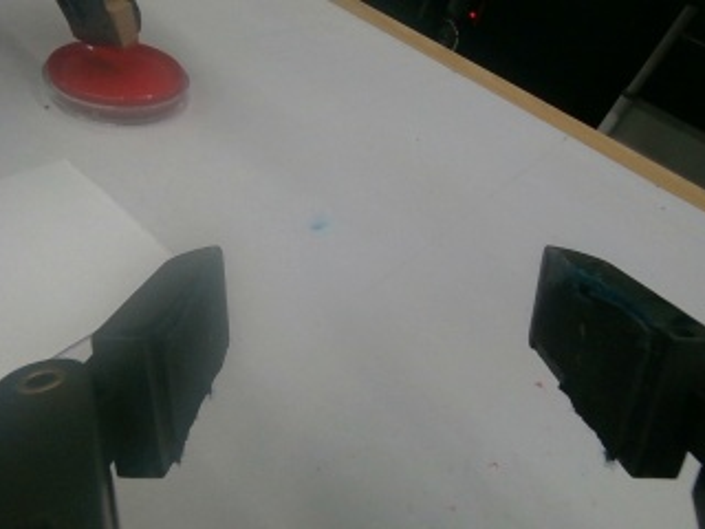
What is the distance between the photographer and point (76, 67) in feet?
0.89

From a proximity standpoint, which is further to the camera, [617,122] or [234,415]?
[617,122]

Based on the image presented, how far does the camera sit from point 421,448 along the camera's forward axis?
17.8 centimetres

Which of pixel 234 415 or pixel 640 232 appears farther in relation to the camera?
pixel 640 232

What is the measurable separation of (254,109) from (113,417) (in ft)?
0.92

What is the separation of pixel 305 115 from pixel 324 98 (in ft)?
0.12

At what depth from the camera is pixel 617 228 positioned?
32.2 cm

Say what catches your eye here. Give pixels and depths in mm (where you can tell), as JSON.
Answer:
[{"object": "block", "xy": [120, 20]}, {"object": "dish", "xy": [113, 76], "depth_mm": 275}]

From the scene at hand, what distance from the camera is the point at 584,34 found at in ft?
5.12

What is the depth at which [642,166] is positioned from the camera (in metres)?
0.43

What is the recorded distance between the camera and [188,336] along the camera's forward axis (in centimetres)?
7.6

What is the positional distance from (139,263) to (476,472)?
6.30 inches

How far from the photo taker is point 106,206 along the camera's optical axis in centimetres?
22.2

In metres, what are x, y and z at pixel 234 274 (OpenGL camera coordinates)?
(-0.053, -0.004, -0.213)

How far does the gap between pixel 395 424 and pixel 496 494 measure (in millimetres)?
43

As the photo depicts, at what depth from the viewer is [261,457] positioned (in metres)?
0.16

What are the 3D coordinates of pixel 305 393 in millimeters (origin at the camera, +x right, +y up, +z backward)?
(-18, -49, -181)

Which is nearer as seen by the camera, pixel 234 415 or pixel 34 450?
pixel 34 450
